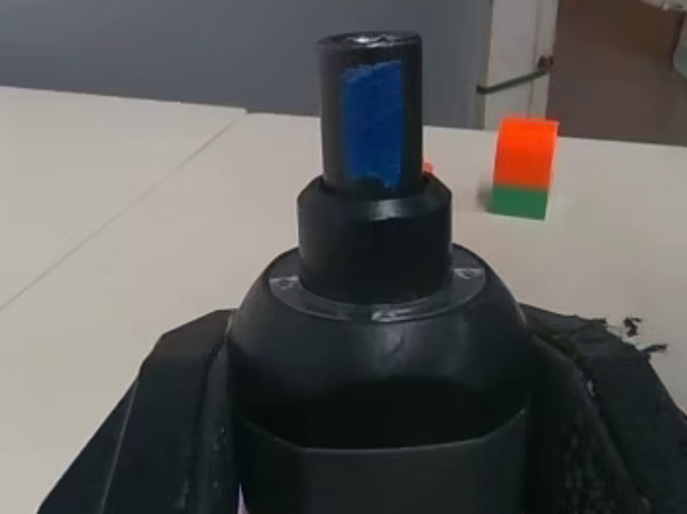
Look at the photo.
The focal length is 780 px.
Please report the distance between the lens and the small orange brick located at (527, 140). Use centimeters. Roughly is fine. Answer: 45 cm.
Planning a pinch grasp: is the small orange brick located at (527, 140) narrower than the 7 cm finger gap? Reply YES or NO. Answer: YES.
